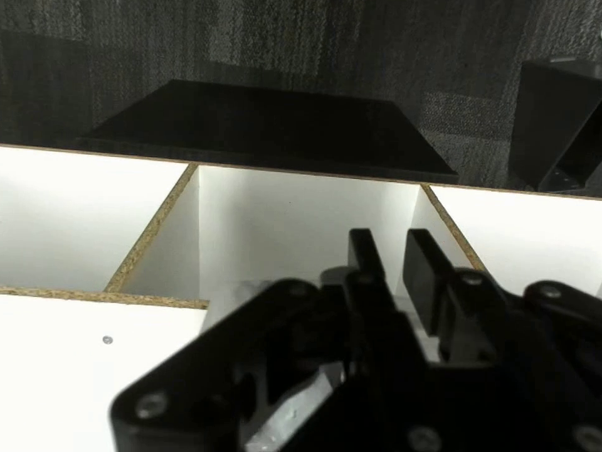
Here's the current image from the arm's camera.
Seen from the camera, which is farther off, the surface at (232, 336) or the surface at (79, 172)?
surface at (79, 172)
In terms of distance from the camera, does the surface at (468, 24) exceed the surface at (17, 321)? Write 1 for yes and 0 for no.
1
Is the surface at (211, 222) more than 30 centimeters from where the picture was taken? Write 1 for yes and 0 for no.
1
